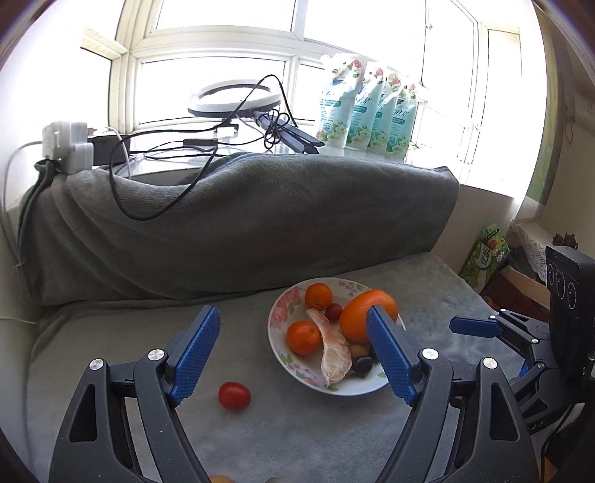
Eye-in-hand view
the depth at the spot at (308, 57)? I need it in cm. 74.3
How far off is the spot at (314, 315) from whoever took this picture? I need it in cm. 27.2
How much distance separates the camera from the spot at (410, 241)? I need it in cm. 42.9
For the spot at (422, 308) and the spot at (192, 412), which is farther from the camera? spot at (422, 308)
